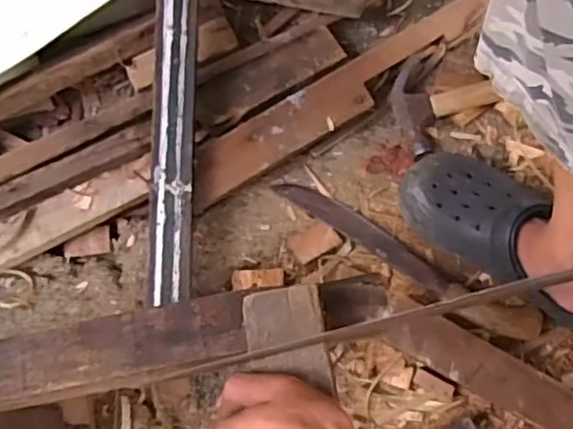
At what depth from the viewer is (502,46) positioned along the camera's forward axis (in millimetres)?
585

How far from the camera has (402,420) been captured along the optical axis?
2.425 feet

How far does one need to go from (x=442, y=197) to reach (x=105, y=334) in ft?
1.371

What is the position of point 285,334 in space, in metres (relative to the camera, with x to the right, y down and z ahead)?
(0.000, 0.077, 0.415)

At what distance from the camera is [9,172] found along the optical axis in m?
0.820

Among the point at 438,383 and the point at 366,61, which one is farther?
the point at 366,61

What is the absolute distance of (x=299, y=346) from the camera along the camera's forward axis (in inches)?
16.20

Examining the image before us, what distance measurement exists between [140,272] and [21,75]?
0.273 m

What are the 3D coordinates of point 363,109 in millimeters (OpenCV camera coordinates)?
(97, -129, 799)

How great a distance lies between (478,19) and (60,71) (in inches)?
20.63

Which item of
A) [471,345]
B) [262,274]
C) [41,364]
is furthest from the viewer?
[262,274]

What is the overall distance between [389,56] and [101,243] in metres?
0.431

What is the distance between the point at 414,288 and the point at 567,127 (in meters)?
0.294

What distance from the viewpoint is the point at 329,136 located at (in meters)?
0.834

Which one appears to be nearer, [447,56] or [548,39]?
[548,39]

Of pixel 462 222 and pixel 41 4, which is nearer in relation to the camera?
pixel 462 222

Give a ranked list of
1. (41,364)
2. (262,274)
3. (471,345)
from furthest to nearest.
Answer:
(262,274)
(471,345)
(41,364)

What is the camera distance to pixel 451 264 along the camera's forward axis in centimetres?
77.7

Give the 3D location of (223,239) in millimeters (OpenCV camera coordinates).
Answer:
(-75, 32, 820)

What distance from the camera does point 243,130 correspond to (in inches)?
31.34

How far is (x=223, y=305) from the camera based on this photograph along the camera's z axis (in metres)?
0.457

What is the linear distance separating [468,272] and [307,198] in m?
0.220

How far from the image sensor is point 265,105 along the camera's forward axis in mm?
808
